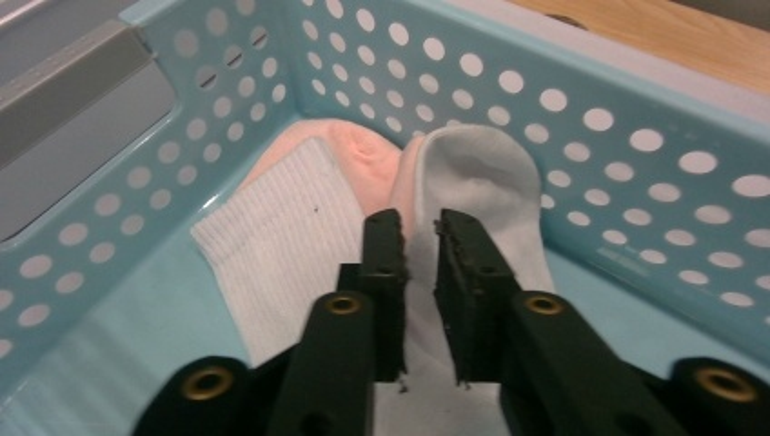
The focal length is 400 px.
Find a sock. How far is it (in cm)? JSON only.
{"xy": [276, 240], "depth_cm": 16.4}
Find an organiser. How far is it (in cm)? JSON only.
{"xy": [407, 68], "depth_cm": 15.4}
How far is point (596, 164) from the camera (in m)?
0.135
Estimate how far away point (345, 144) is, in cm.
18.1
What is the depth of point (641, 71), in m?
0.113
